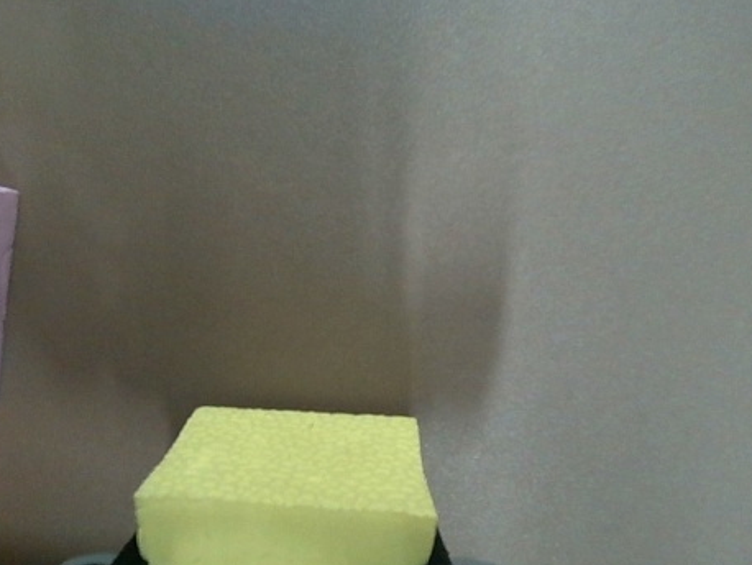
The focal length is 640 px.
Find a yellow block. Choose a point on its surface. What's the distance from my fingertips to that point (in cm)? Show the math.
Where the fingertips would meet: pixel (295, 546), depth ≈ 16.4 cm
Yellow block: pixel (288, 521), depth ≈ 11.8 cm
Forward = object depth − fingertip depth = 11.8 − 16.4 = -4.6 cm
Right of the fingertips ≈ 0.2 cm
Down from the fingertips ≈ -2.2 cm
Straight-line distance = √(forward² + right² + down²) = √((-4.6)² + 0.2² + (-2.2)²) = 5.1 cm
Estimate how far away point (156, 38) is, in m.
0.169
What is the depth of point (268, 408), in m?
0.183
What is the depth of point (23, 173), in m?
0.177
